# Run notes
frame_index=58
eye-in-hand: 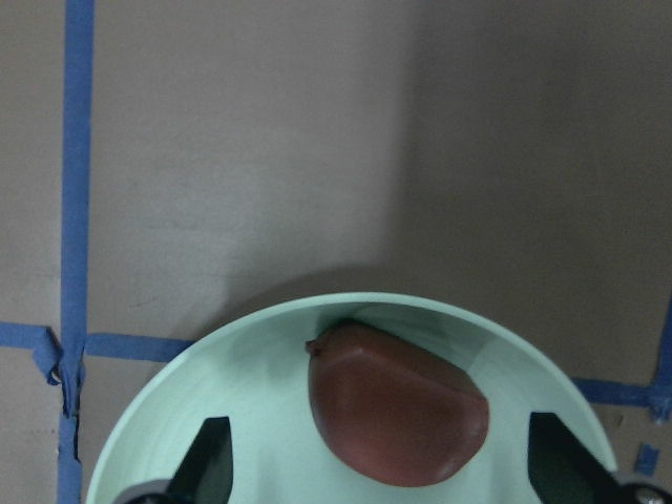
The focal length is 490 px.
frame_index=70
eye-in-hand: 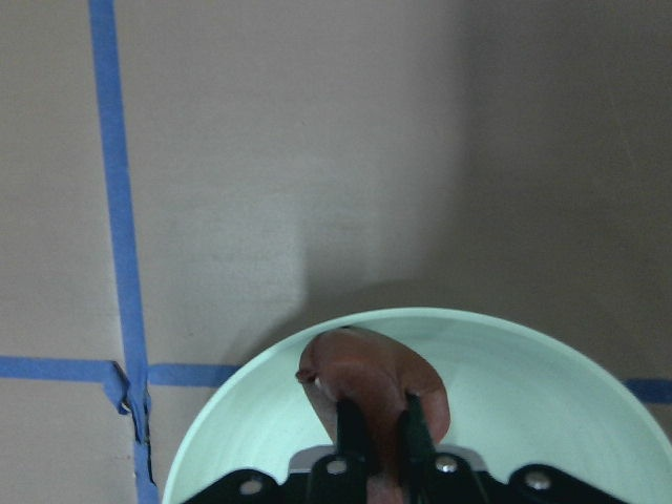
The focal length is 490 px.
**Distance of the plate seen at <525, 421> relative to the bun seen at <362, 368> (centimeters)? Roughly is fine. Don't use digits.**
eight centimetres

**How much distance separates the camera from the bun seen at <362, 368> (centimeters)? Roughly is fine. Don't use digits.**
fifteen centimetres

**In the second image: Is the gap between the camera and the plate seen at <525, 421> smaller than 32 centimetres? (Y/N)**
Y

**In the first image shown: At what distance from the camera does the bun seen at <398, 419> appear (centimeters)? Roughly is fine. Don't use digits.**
fifteen centimetres

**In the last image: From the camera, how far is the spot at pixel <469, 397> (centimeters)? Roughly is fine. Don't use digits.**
nineteen centimetres

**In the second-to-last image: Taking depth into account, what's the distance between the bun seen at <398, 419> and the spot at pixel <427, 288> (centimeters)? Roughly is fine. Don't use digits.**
six centimetres

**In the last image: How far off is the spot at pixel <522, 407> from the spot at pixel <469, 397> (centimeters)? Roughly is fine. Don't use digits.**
two centimetres

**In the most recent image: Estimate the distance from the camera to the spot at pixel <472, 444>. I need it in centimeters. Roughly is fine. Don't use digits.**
nineteen centimetres

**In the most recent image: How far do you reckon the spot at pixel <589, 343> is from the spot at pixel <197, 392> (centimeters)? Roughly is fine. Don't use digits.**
sixteen centimetres

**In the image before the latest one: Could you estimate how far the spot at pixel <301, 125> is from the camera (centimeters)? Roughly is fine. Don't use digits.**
eighteen centimetres

